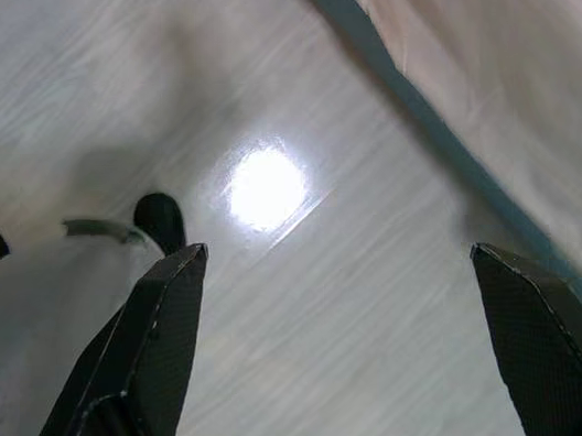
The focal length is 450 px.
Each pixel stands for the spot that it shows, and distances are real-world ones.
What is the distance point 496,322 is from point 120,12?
1.952ft

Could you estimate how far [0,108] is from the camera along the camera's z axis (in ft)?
1.81

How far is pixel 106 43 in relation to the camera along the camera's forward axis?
0.56 meters

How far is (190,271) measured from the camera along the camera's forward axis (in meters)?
0.10

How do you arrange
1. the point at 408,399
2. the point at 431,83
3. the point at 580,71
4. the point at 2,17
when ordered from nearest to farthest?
1. the point at 580,71
2. the point at 431,83
3. the point at 2,17
4. the point at 408,399

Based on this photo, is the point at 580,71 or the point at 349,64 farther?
the point at 349,64

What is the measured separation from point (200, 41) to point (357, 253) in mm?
361

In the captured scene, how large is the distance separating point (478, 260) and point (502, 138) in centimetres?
29.4

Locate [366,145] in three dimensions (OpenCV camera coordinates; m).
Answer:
(0.107, -0.102, 0.627)

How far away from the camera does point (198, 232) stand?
60.7cm

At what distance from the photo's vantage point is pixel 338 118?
0.62 metres

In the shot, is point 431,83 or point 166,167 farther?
point 166,167

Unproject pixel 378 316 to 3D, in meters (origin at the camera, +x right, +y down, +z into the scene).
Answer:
(0.130, 0.146, 0.663)

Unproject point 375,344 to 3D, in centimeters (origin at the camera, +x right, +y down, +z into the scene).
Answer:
(12.6, 18.8, 66.9)

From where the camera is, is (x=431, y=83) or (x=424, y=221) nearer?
(x=431, y=83)

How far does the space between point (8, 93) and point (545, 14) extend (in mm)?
580

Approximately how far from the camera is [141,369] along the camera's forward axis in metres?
0.07

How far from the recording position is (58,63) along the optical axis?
0.55 metres

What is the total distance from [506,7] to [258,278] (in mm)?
459

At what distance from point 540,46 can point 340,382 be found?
21.44 inches

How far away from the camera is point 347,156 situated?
2.052ft

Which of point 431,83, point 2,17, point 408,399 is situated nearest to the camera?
point 431,83

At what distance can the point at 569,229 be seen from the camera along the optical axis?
0.38 metres
